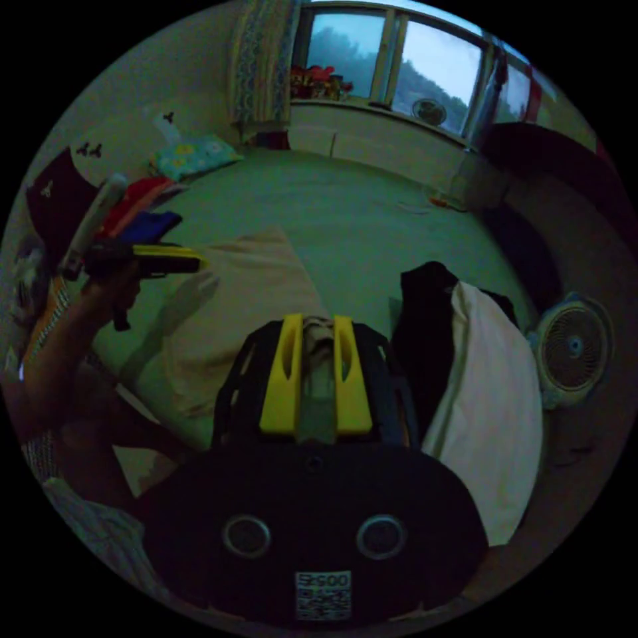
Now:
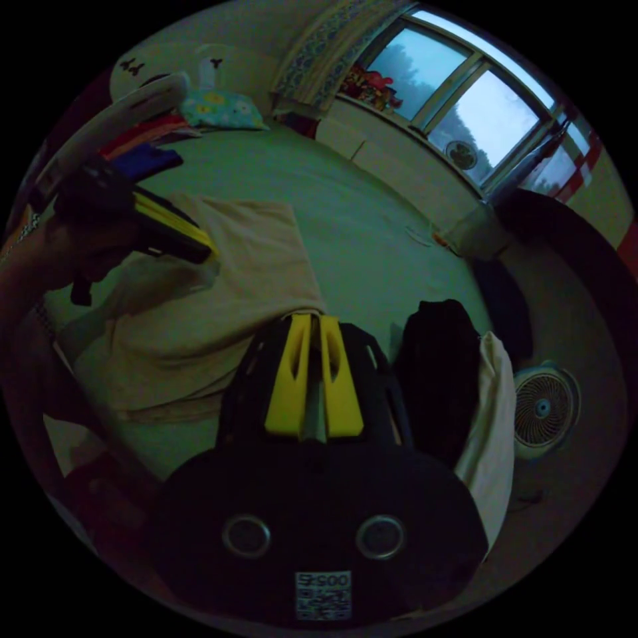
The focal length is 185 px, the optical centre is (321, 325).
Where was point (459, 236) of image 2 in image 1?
[460, 191]
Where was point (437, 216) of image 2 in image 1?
[431, 179]
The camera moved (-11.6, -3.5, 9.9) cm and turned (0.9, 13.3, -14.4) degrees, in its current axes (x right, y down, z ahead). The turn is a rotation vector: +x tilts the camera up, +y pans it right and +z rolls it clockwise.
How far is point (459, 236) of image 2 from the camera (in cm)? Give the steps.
Same point in image 1: (460, 191)
Lens distortion: too large to triangulate
Depth by eye ≈ 159.5 cm
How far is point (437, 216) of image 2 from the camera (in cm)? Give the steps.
Same point in image 1: (431, 179)
Lens distortion: too large to triangulate
Depth by eye ≈ 161.9 cm
